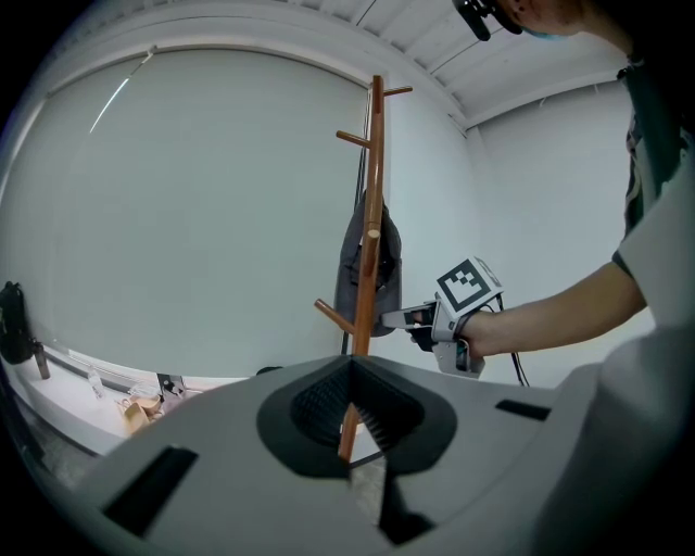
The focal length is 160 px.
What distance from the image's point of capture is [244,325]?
613 millimetres

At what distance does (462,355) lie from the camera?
0.201 m

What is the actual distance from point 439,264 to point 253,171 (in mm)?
1010

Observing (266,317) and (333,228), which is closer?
(266,317)

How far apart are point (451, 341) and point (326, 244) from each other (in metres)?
0.663

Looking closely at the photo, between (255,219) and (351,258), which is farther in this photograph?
(255,219)

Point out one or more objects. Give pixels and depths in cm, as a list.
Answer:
- stand (373, 218): 28.6 cm

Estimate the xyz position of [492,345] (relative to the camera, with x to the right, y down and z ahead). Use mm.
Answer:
(206, 98, 179)

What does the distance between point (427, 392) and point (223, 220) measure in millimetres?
792

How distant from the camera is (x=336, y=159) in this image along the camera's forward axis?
2.464ft

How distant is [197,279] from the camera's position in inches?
20.51

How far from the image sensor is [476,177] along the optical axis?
1.055 metres

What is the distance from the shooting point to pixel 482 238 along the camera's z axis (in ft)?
3.444

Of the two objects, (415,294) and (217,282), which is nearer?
(217,282)

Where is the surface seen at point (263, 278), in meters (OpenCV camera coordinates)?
(-0.358, 0.004, 0.644)

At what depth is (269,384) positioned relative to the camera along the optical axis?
0.065 meters

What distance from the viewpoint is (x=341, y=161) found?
76.5cm

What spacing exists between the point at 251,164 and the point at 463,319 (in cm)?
90.4
